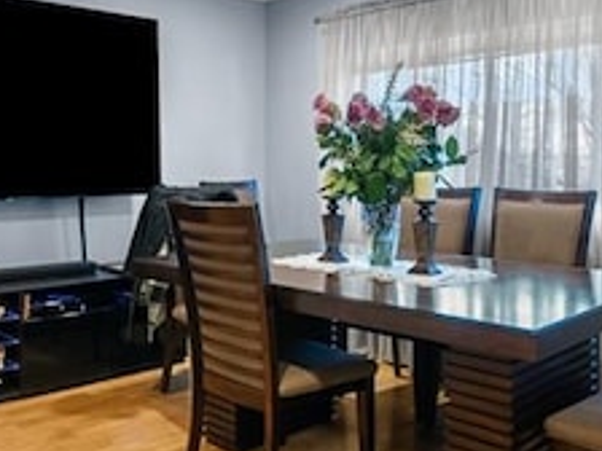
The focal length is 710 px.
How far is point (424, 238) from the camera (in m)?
2.658
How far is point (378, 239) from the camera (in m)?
2.812
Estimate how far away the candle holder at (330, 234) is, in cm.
295.2
